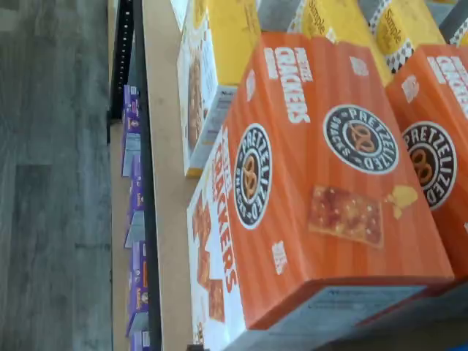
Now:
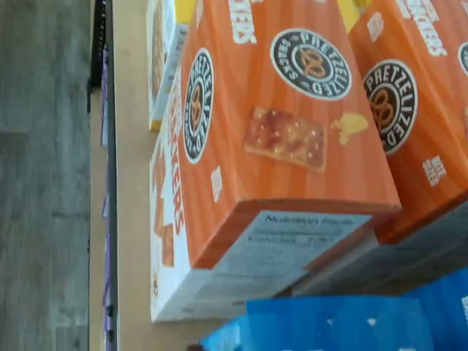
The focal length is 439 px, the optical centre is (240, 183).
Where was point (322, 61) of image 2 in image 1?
[371, 135]
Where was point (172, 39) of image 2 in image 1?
[213, 98]
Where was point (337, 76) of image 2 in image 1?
[385, 149]
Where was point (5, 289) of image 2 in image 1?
[30, 321]
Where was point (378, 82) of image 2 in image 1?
[415, 142]
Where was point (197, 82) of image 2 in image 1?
[251, 153]
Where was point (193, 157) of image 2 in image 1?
[248, 223]
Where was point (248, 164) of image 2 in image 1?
[313, 243]
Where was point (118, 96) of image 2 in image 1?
[154, 145]
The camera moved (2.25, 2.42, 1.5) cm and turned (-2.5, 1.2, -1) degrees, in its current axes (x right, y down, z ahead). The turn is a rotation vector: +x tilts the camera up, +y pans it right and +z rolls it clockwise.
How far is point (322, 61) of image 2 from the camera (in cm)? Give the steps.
Match in image 1: (371, 135)
Lens distortion: small
Corrected for the turn = (371, 135) rotated by (2.5, -1.2, 1) degrees = (363, 118)
Parallax in y = 118 − 61 = 57 px
Pixels from centre = 118 − 183 = -65 px
Depth = (focal length × move down − pixels from centre × move ahead) ÷ parallax = (439 × 2.42 − (-65) × 1.5) ÷ 57 = (1062.38 − (-97.5)) ÷ 57 = 1159.88 ÷ 57 = 20.3 cm
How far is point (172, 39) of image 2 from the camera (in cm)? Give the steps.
Match in image 1: (213, 98)
Lens distortion: small
Corrected for the turn = (213, 98) rotated by (2.5, -1.2, 1) degrees = (205, 77)
Parallax in y = 77 − 39 = 38 px
Pixels from centre = 77 − 183 = -106 px
Depth = (focal length × move down − pixels from centre × move ahead) ÷ parallax = (439 × 2.42 − (-106) × 1.5) ÷ 38 = (1062.38 − (-159)) ÷ 38 = 1221.38 ÷ 38 = 32.1 cm
